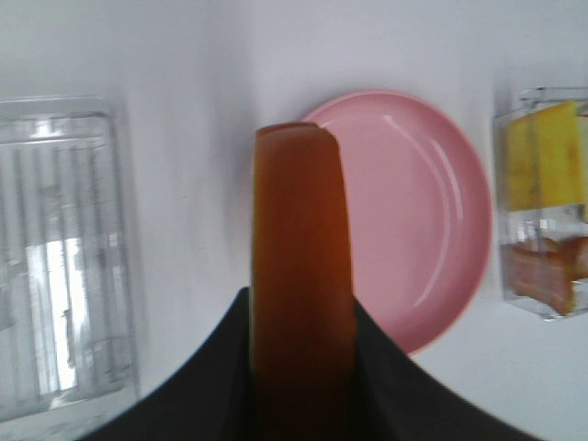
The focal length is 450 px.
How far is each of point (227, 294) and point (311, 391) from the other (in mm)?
270

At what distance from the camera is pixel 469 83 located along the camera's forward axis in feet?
1.370

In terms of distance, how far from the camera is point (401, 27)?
39.3cm

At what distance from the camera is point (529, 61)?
442 millimetres

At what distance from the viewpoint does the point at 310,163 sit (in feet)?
0.280

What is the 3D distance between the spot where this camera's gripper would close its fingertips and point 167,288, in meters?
0.224

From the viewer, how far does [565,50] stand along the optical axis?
45.7cm

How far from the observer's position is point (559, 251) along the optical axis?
0.452 meters

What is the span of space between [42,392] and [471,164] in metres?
0.360

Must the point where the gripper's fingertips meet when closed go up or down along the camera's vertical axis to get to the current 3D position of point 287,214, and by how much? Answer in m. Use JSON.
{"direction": "up", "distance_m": 0.029}

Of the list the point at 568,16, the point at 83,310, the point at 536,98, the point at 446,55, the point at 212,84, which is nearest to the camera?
the point at 83,310

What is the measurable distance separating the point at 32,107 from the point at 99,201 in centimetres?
7.3

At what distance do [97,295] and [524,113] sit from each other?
0.366 m

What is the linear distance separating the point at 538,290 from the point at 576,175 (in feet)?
0.336

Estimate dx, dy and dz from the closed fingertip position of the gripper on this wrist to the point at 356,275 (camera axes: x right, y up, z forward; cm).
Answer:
(5.3, -3.0, 25.1)

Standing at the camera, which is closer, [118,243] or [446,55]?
[118,243]

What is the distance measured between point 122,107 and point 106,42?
4.5 centimetres

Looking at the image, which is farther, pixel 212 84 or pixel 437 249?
pixel 437 249

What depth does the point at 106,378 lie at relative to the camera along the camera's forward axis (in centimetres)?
30.9

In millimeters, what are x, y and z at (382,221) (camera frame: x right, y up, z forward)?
(76, -18, 382)

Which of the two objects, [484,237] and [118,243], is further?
[484,237]

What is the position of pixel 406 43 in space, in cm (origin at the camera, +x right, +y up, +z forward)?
(9.9, 13.6, 39.4)

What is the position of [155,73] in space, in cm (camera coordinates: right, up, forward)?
(-9.7, 9.1, 32.5)

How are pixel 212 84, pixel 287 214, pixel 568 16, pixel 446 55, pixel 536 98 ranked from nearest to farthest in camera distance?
pixel 287 214 < pixel 212 84 < pixel 536 98 < pixel 446 55 < pixel 568 16

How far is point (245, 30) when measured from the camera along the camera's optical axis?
0.347 meters

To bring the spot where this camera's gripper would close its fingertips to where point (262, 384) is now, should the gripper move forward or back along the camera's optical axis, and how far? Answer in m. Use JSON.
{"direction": "back", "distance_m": 0.043}

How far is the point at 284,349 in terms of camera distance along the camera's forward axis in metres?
0.077
